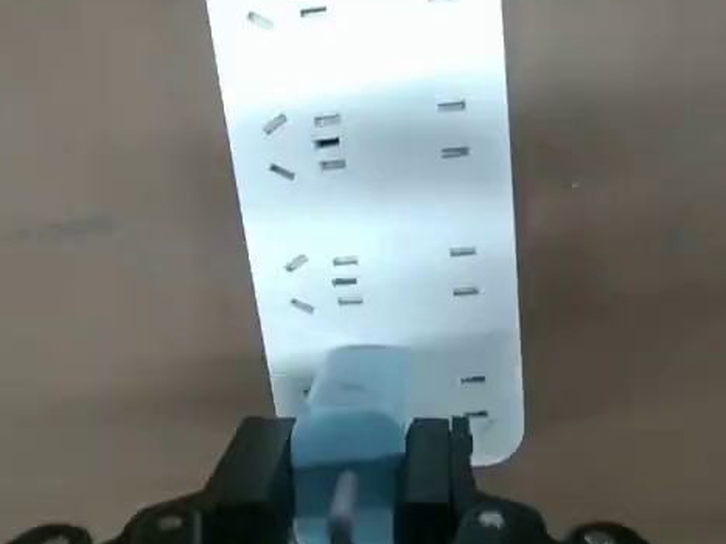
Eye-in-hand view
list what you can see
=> white slotted strip, pale bluish-white object, black gripper fingers, brown surface
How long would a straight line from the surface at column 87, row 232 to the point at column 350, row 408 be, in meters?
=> 0.126 m.
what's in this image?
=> A wrist camera view of a black gripper holding a pale bluish-white object over a white slotted panel that looks like a power strip, on a brown surface.
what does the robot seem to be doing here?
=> Probably plugging something into a power strip
